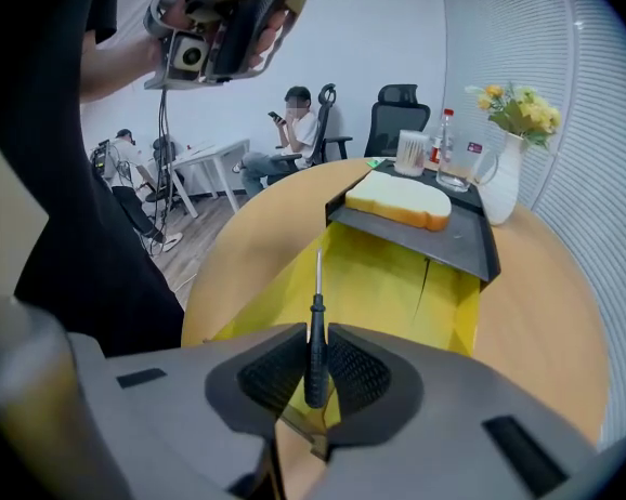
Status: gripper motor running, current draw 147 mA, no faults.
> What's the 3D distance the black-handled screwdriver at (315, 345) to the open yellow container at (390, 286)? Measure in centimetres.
12.8 centimetres
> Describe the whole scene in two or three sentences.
A gripper holds a small screwdriver with a dark handle above an open yellow container on a round table. A slice of bread lies on the dark top behind it, near a clear jug and a white vase of yellow flowers. In the background, people sit in a white-walled room with desks and office chairs.
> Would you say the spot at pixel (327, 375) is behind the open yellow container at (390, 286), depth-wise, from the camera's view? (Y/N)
N
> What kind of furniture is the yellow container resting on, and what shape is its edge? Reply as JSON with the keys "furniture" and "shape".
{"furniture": "table", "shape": "round"}
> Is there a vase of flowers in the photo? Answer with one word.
Yes
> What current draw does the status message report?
147 mA
